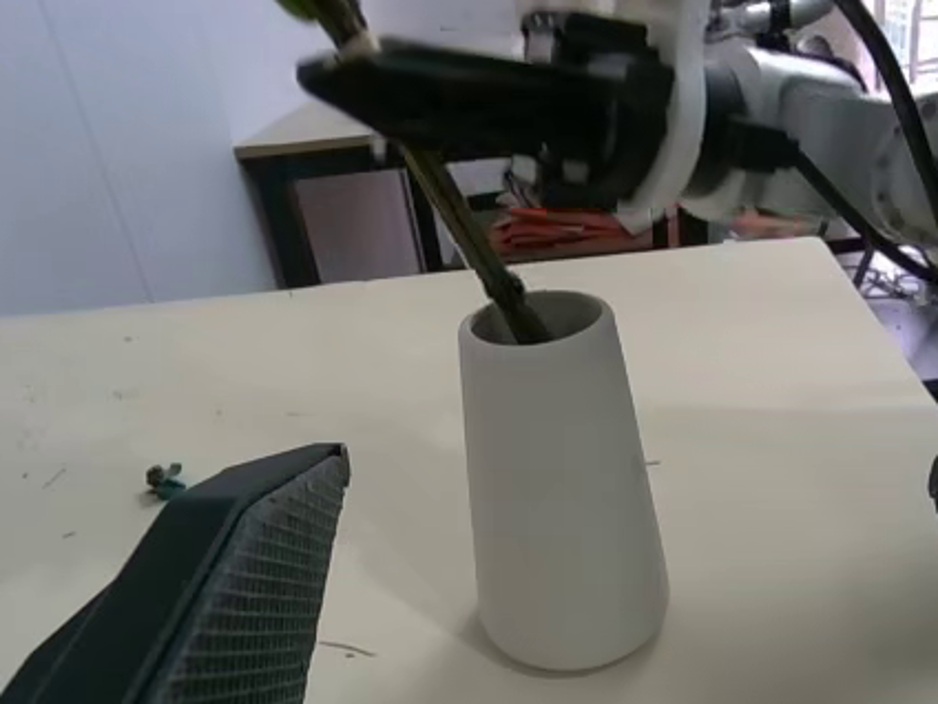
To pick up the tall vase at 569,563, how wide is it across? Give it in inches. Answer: 2.7 in
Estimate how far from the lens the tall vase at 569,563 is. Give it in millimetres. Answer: 339 mm
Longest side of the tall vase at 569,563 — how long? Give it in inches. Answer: 6.0 in
